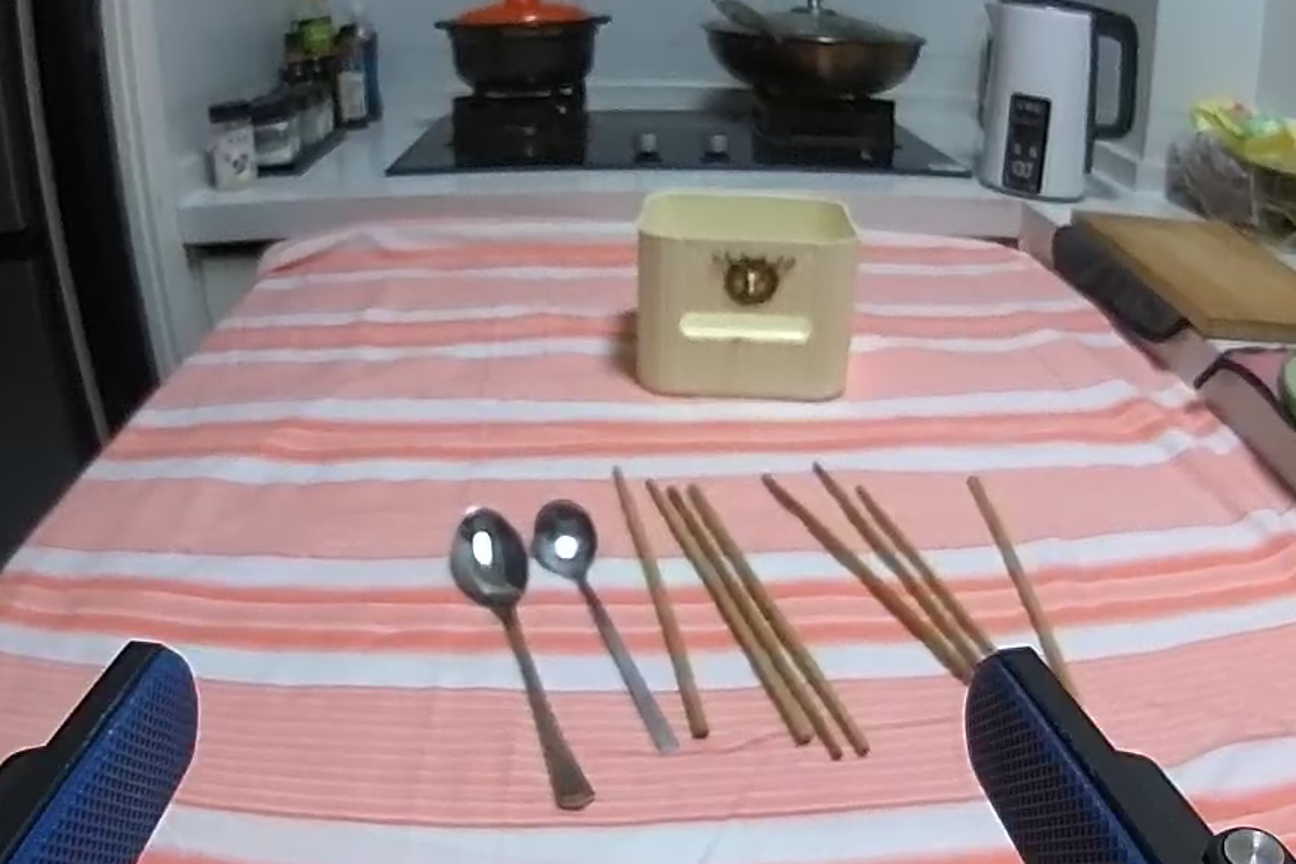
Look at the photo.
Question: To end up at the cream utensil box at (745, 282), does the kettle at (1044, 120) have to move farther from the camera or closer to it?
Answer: closer

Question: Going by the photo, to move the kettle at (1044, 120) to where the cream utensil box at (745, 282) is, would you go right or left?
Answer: left

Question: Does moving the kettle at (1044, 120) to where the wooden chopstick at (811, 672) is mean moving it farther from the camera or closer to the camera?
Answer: closer

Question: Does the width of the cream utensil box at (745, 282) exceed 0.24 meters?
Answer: No

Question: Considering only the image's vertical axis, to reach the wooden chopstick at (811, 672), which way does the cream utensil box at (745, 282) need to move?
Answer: down

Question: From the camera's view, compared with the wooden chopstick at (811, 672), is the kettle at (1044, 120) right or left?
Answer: right

